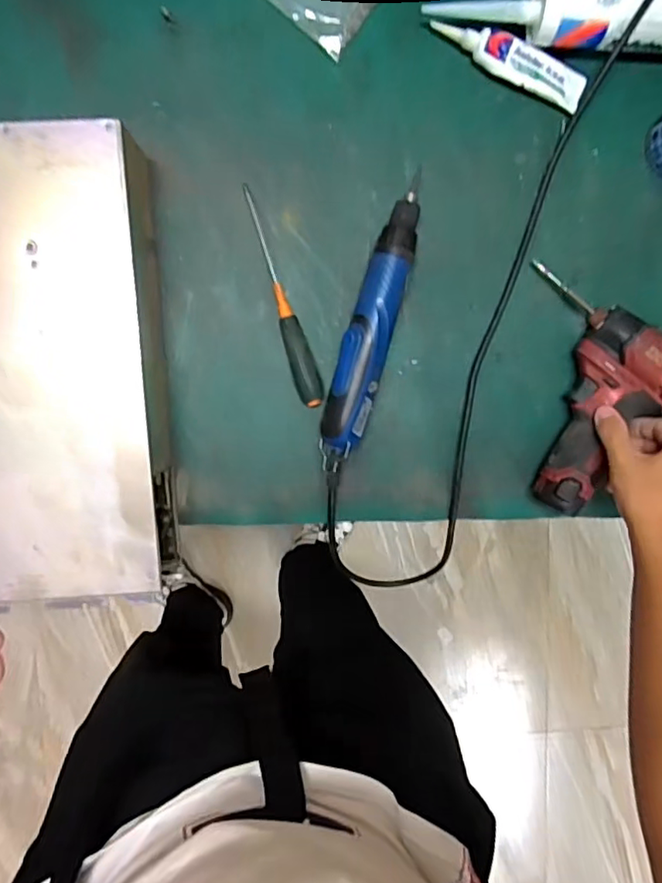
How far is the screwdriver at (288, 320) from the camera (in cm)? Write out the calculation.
Edge pixels: (242, 186), (316, 407)
Physical span across the view ≈ 21.9 cm
Span in pixels = √((316 − 242)² + (407 − 186)²) = 233 px
Focal length ≈ 570 px
Depth = focal length × physical span / span in pixels = 570 × 21.9 / 233 = 53.6 cm
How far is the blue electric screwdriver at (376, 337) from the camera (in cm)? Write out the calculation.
Edge pixels: (418, 170), (333, 461)
Physical span across the view ≈ 28.5 cm
Span in pixels = √((418 − 333)² + (461 − 170)²) = 303 px
Depth = focal length × physical span / span in pixels = 570 × 28.5 / 303 = 53.6 cm
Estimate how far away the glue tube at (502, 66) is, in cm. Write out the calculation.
Edge pixels: (429, 20), (581, 96)
Physical span across the view ≈ 15.7 cm
Span in pixels = √((581 − 429)² + (96 − 20)²) = 170 px
Depth = focal length × physical span / span in pixels = 570 × 15.7 / 170 = 52.6 cm
